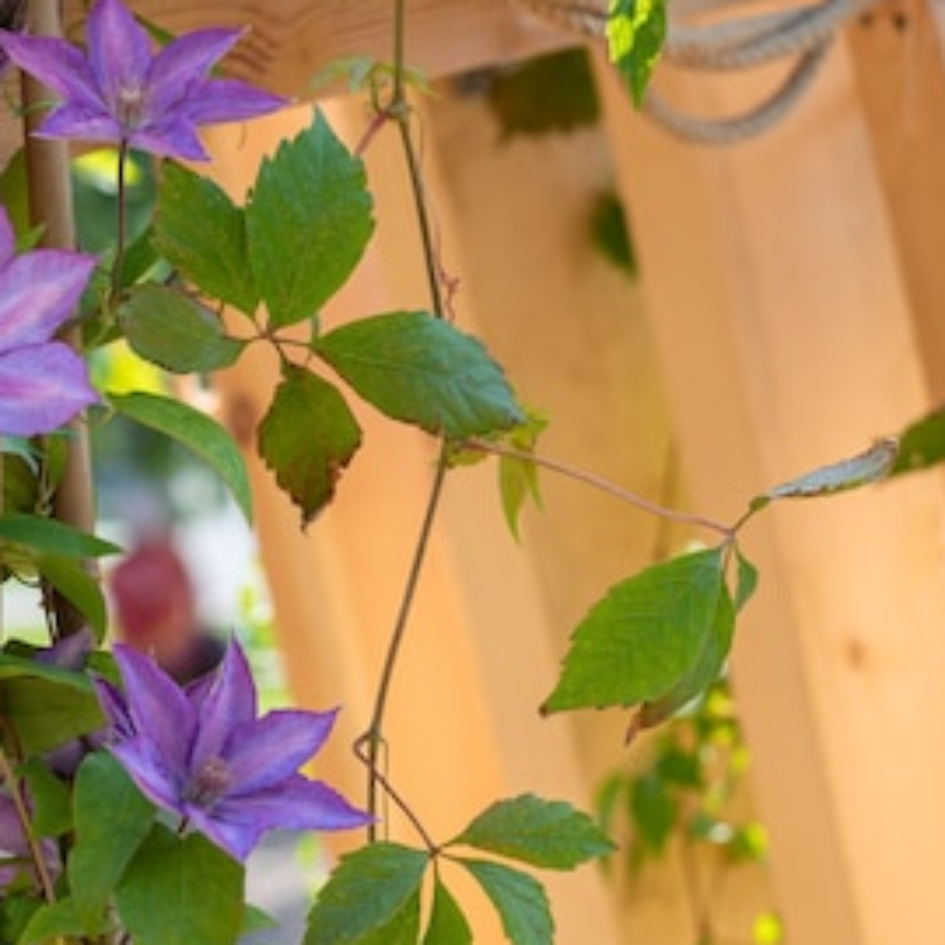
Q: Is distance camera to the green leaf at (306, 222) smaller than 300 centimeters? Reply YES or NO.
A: YES
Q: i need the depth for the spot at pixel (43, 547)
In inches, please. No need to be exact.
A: 57 inches
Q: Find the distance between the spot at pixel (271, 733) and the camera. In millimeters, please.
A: 1418 millimeters
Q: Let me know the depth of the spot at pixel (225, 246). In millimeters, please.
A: 1472 millimeters
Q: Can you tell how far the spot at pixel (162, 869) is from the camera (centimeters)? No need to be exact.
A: 140 centimeters
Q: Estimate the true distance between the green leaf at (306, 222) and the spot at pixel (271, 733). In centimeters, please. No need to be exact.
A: 19 centimeters
